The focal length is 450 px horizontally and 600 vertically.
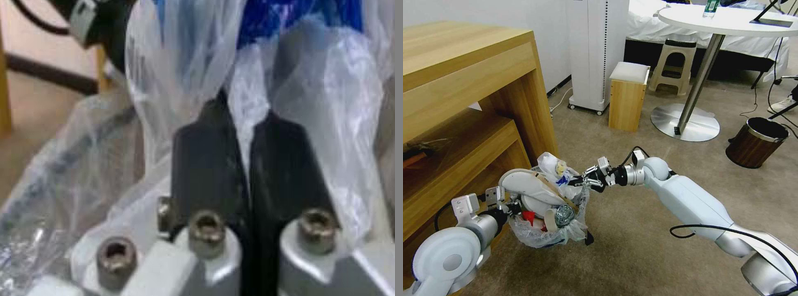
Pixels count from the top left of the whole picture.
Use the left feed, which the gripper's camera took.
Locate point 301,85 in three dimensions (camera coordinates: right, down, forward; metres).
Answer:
(0.032, -0.015, 0.141)

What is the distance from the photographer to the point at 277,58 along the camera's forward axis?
0.14 m

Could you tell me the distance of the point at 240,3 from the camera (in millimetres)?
137

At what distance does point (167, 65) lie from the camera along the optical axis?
15.1 centimetres

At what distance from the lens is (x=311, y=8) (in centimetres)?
14.0

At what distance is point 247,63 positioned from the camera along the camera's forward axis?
5.49 inches

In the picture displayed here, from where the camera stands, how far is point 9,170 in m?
1.11

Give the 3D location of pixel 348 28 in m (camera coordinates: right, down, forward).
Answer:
(0.048, -0.029, 0.144)

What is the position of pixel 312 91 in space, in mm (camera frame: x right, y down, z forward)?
(36, -13, 140)

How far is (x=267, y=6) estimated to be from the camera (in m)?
0.14

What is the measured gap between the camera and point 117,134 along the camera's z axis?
0.24 m

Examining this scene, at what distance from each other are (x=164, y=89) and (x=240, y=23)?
32mm

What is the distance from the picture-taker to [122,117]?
9.65 inches
